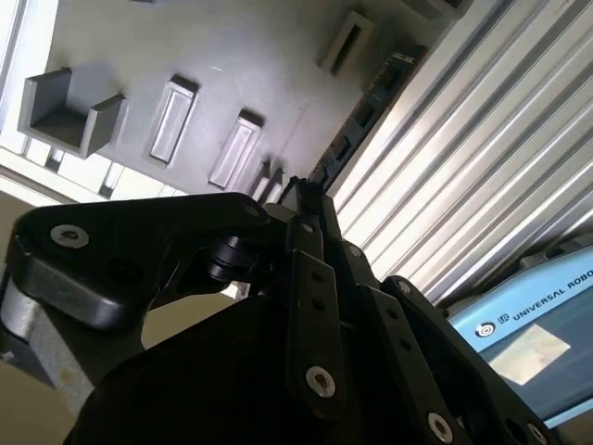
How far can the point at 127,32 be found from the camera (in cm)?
21.9

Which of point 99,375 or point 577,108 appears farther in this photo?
point 577,108

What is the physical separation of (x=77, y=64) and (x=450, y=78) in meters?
0.242

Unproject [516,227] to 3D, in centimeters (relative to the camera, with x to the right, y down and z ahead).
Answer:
(18.7, 0.5, 30.7)

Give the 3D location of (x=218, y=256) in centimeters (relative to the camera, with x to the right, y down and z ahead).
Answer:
(-2.2, 1.0, 10.3)

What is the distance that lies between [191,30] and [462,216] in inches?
9.56

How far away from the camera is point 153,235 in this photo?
8.1 cm

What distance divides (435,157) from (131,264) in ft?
0.819

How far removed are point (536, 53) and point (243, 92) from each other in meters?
0.195

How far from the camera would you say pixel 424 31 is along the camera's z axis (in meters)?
0.224

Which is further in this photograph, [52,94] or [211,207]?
[52,94]

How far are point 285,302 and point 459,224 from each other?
0.855 feet

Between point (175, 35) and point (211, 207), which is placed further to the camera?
point (175, 35)

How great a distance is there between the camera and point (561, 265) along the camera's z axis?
286mm

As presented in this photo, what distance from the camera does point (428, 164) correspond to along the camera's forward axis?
0.905ft

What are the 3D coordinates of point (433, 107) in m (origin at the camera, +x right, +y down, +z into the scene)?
(0.096, -0.080, 0.254)

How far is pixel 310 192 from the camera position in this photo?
154 mm

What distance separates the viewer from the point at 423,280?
332 millimetres

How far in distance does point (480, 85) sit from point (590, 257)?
16.3 cm

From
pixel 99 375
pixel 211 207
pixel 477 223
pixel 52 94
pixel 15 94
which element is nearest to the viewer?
pixel 99 375

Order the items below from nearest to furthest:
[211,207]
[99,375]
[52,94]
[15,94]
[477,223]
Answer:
1. [99,375]
2. [211,207]
3. [52,94]
4. [15,94]
5. [477,223]

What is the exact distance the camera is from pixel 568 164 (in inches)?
11.00

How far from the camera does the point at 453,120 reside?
0.850 feet
